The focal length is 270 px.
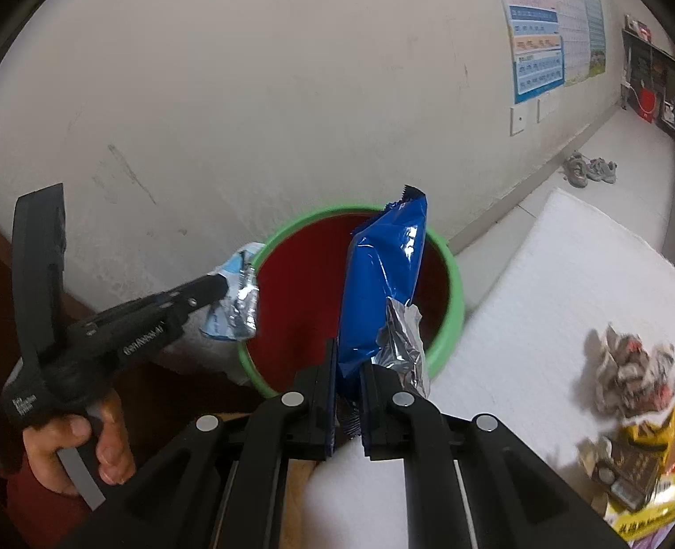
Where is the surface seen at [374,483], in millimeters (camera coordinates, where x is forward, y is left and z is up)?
(171, -29, -169)

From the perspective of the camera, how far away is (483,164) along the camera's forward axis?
1.903 ft

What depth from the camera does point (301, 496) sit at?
6.91 inches

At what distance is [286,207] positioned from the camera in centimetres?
42.6

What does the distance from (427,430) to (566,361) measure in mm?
203

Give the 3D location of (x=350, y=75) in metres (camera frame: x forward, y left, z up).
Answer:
(0.320, -0.018, 0.293)

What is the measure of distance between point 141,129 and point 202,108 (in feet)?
0.276

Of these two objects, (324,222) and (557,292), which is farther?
(324,222)

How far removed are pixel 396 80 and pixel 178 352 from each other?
66.9 centimetres

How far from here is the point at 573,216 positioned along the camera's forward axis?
22.5cm

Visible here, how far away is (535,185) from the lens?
76.9 cm

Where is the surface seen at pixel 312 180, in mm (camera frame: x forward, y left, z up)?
(414, 41, 150)

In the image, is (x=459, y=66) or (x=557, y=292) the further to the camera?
(x=459, y=66)

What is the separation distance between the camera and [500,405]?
172mm

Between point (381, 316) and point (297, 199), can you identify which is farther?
point (297, 199)

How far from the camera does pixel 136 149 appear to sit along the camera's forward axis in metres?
0.249

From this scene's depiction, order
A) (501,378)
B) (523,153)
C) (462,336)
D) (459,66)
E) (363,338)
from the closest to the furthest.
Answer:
(363,338) < (501,378) < (462,336) < (459,66) < (523,153)

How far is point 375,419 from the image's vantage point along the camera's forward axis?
7.6 centimetres

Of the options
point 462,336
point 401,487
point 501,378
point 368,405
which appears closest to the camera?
point 368,405

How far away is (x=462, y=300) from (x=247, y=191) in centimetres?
32.5

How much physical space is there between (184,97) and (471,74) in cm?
51.4

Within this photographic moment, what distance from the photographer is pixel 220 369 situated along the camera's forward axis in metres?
0.604

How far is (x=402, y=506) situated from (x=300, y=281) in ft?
0.967
